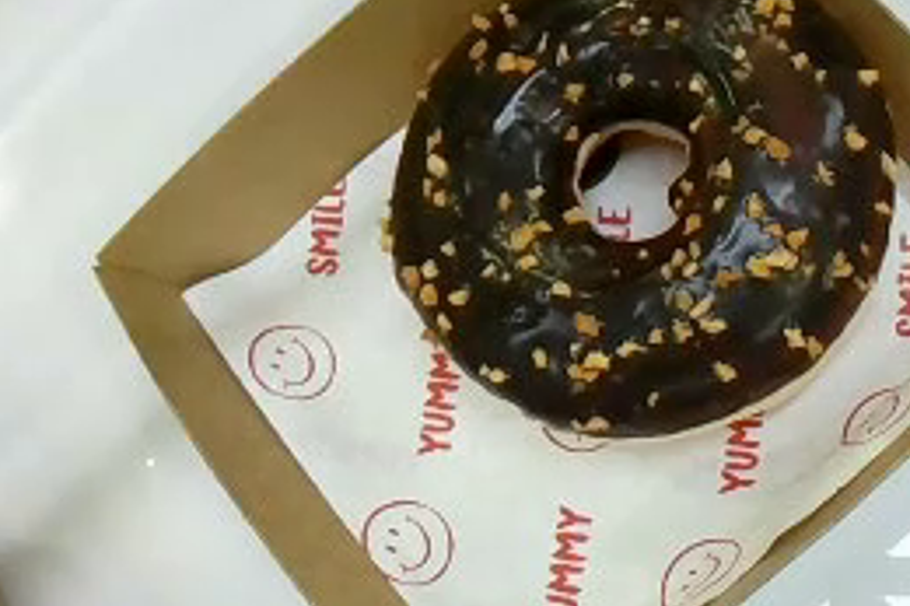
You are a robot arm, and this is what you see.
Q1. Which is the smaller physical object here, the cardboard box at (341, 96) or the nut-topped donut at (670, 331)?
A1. nut-topped donut

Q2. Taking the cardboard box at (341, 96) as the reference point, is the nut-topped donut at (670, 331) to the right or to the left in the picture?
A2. right

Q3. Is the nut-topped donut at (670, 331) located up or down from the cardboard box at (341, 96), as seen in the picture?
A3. down

